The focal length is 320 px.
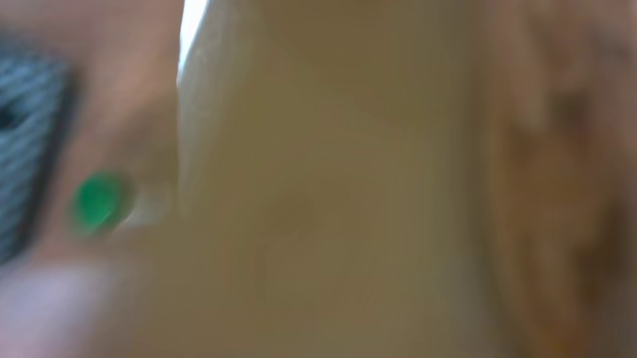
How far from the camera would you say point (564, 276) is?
0.873 feet

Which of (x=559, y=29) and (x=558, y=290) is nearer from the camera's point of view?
(x=558, y=290)

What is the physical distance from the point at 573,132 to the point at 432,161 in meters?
0.122

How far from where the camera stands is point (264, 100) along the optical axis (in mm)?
404

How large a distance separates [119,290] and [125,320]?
1.61 inches

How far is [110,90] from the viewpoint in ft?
1.741

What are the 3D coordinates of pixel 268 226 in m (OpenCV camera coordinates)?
(-0.055, 0.056, 0.373)

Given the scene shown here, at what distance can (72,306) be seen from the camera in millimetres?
469

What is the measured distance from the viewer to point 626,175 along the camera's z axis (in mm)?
263

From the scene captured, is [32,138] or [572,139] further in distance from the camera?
[32,138]

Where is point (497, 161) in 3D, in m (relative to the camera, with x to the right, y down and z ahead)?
(0.171, -0.015, 0.302)

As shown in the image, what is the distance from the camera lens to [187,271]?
40.3 cm

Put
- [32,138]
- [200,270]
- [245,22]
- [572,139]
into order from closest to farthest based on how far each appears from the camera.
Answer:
1. [572,139]
2. [200,270]
3. [245,22]
4. [32,138]

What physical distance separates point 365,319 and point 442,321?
0.070m

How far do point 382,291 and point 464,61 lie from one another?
9.71 inches

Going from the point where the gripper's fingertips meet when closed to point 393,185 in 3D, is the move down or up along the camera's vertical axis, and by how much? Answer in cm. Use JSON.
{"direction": "up", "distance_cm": 2.7}

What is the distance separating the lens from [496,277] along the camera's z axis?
0.924 feet

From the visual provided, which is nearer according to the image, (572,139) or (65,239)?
(572,139)

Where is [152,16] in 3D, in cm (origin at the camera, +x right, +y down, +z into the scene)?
(-26.8, -26.6, 52.7)

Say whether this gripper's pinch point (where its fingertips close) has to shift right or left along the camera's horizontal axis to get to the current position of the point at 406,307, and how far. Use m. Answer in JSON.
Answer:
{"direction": "right", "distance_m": 0.086}

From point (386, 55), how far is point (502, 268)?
24.4 centimetres

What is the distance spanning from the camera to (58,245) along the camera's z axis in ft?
1.663

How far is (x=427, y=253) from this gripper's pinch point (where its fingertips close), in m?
0.239

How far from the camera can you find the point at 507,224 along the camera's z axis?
28.8cm

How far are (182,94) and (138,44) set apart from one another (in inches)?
6.29

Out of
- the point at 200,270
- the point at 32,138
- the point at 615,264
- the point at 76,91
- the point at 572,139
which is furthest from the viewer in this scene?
the point at 76,91

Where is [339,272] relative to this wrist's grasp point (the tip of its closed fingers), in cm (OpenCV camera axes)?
(2.5, 6.3, 23.7)
